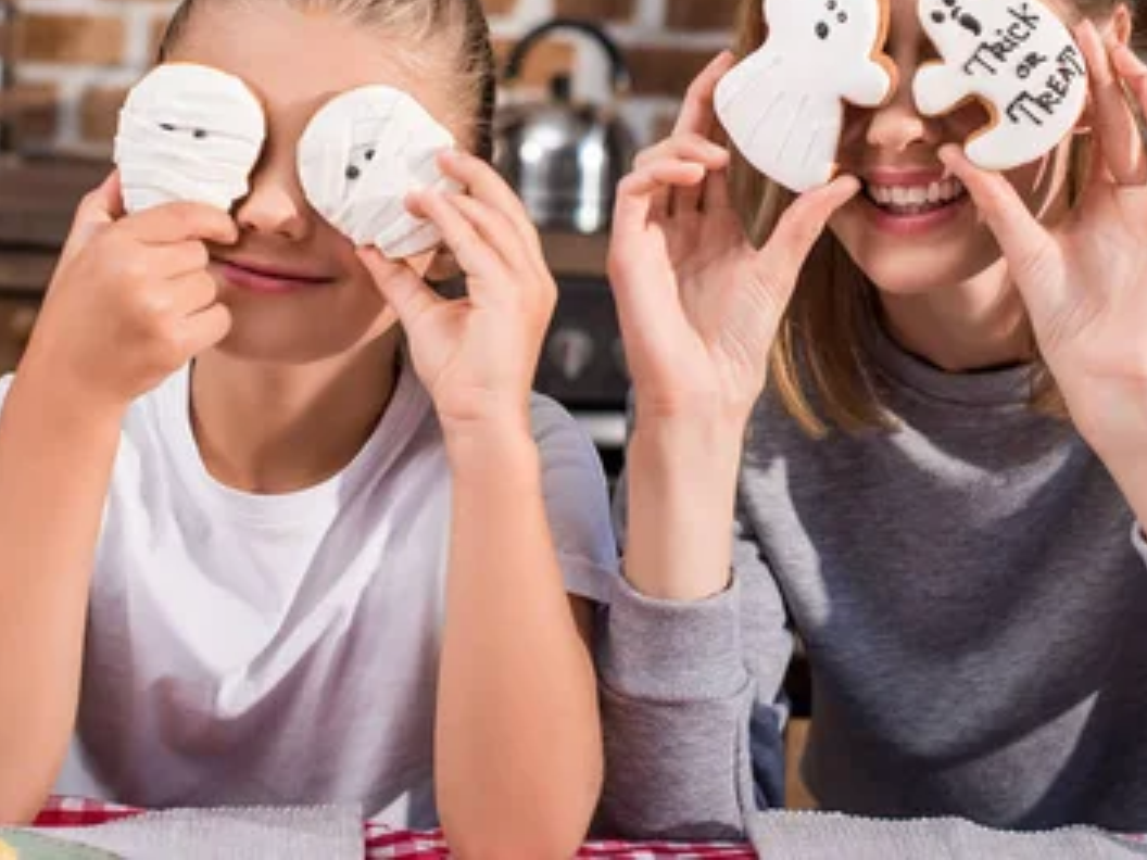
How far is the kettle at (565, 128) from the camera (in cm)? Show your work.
Edges: (571, 16), (561, 232)
Actual span ≈ 22.7 cm
Span in pixels = sqrt((571 - 561)^2 + (232 - 16)^2) = 216 px
Focal length ≈ 2060 px
Depth = focal length * actual span / span in pixels = 2060 * 22.7 / 216 = 216.5 cm
